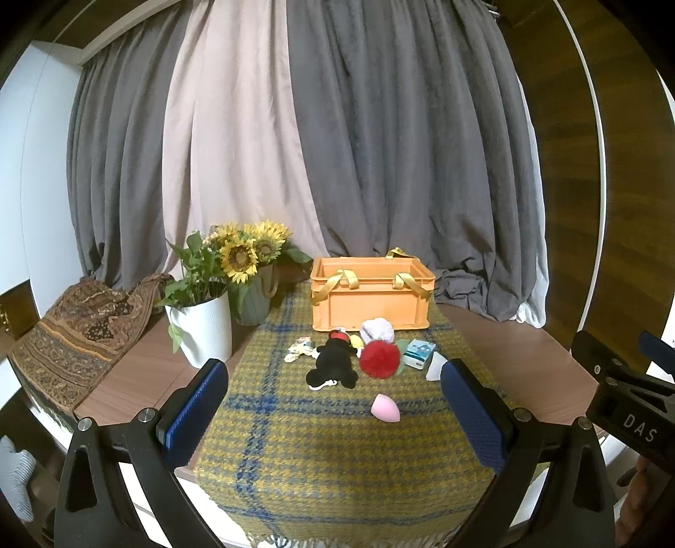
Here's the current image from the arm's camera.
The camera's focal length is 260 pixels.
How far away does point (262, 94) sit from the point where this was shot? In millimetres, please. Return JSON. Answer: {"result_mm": 561}
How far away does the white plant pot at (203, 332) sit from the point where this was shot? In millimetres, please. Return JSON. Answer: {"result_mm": 442}
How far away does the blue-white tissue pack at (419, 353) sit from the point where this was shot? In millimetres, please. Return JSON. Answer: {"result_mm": 483}
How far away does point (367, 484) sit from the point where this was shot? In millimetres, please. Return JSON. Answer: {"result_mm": 252}
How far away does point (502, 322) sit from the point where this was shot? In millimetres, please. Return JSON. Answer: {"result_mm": 632}
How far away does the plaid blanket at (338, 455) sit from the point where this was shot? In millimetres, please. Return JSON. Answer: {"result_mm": 299}
